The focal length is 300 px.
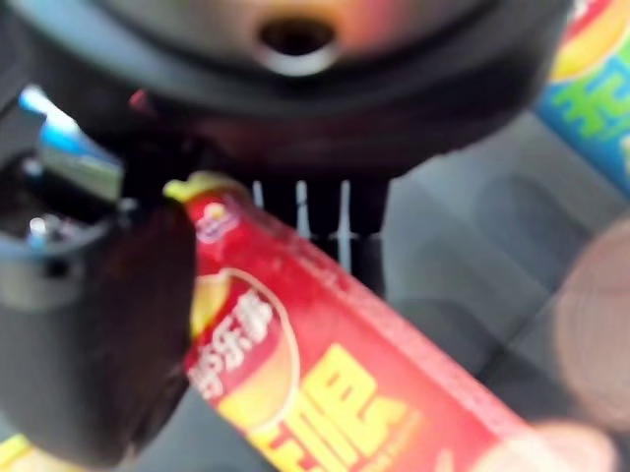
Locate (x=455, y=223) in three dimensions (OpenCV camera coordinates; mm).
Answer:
(136, -22, 286)

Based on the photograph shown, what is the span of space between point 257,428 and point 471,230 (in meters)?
0.273

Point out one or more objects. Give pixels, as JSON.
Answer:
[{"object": "red can", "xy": [325, 384]}, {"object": "blue-green can", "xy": [591, 89]}]

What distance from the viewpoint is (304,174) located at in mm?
80

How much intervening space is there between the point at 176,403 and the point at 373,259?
0.261ft

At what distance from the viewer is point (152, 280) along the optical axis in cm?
6.0

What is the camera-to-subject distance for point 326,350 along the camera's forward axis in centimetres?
7.4

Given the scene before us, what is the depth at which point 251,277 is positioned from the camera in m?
0.075

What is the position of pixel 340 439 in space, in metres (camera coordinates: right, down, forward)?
(0.006, 0.047, 0.073)

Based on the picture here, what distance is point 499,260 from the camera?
0.904 feet

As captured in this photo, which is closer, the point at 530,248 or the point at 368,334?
the point at 368,334

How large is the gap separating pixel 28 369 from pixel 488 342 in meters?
0.301

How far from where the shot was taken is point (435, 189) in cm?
29.5

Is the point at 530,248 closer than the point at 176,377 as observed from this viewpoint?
No

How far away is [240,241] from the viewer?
0.075 meters

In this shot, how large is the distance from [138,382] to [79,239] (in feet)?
0.111

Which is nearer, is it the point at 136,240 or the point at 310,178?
the point at 136,240

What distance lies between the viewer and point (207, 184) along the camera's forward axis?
7.9cm
